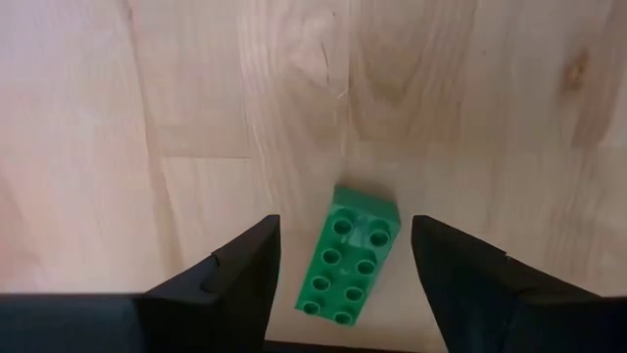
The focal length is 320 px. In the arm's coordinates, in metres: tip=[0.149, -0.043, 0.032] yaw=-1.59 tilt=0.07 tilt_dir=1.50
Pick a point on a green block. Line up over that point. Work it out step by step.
Green block: at (362, 225)
Spot straight below the gripper: (344, 205)
Offset right in the picture ≈ 0.007 m
Offset up in the picture ≈ -0.009 m
Picture right, in the arm's axes = (cos(yaw), sin(yaw)) = (cos(-1.59), sin(-1.59)) = (-0.019, -1.000)
Picture up, in the arm's axes = (-sin(yaw), cos(yaw)) = (1.000, -0.019)
Move = offset right × picture right + offset up × picture up = 0.007 × (-0.019, -1.000) + (-0.009) × (1.000, -0.019) = (-0.009, -0.007) m
Goal = tip + move = (0.149, -0.043) + (-0.009, -0.007) = (0.140, -0.050) m
Distance to move = √((-0.009)² + (-0.007)²) = 0.011 m
Lined up already (within 0.02 m)? 0.011 < 0.02, so yes
